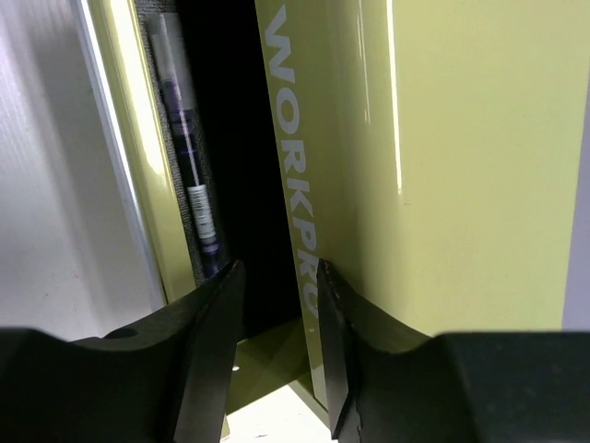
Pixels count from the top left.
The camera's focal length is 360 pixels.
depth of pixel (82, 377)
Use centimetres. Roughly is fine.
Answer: 4 centimetres
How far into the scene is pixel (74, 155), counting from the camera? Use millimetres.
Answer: 241 millimetres
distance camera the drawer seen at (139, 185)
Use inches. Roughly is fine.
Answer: 5 inches
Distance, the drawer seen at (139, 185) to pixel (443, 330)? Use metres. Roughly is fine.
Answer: 0.13 metres
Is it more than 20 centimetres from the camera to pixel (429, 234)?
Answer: nope
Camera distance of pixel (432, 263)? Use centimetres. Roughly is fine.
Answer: 13 centimetres
